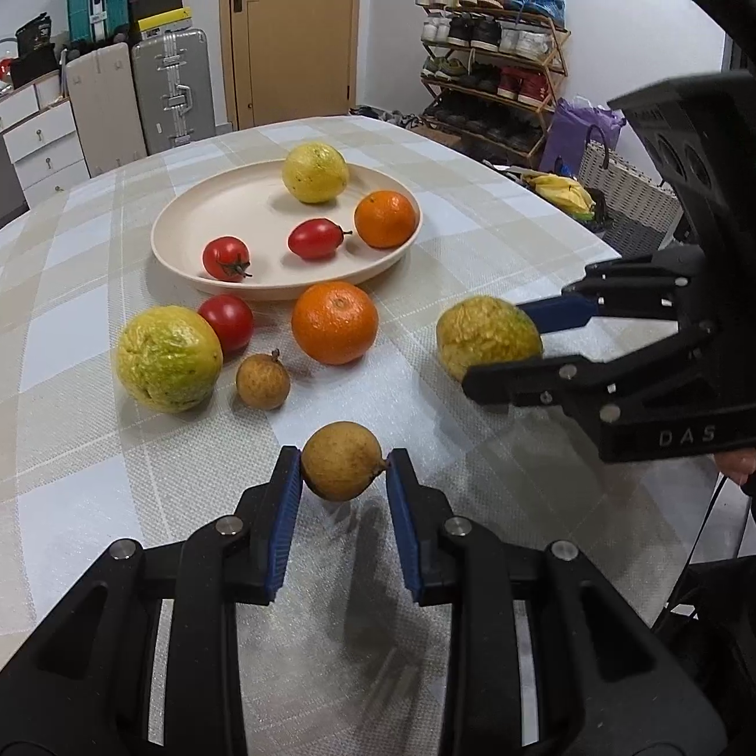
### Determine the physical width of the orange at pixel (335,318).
about 4.7 centimeters

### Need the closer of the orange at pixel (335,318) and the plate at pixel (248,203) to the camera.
the orange

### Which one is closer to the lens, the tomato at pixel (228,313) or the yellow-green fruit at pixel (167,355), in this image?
the yellow-green fruit

